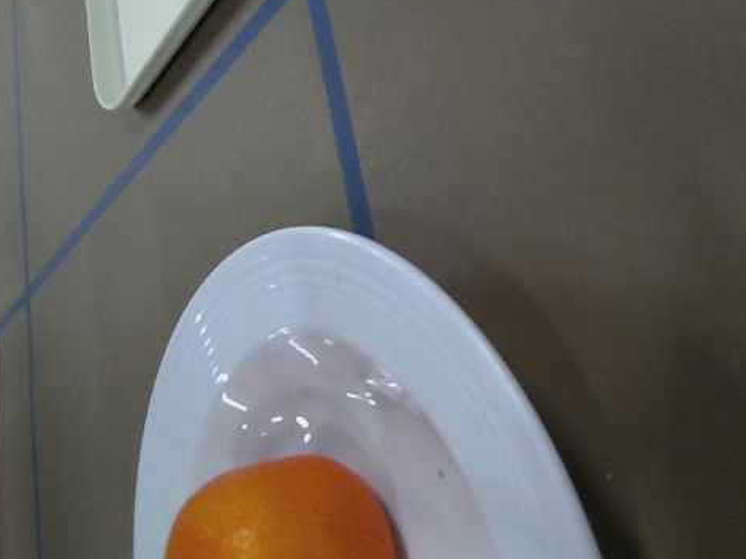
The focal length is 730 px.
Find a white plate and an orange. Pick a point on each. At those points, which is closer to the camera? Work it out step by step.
White plate: pixel (317, 344), depth ≈ 21.4 cm
Orange: pixel (289, 536), depth ≈ 19.4 cm
Depths: 19.4 < 21.4
Answer: orange
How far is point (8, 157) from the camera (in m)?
0.624
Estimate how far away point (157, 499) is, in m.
0.277
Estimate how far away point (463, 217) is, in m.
0.212
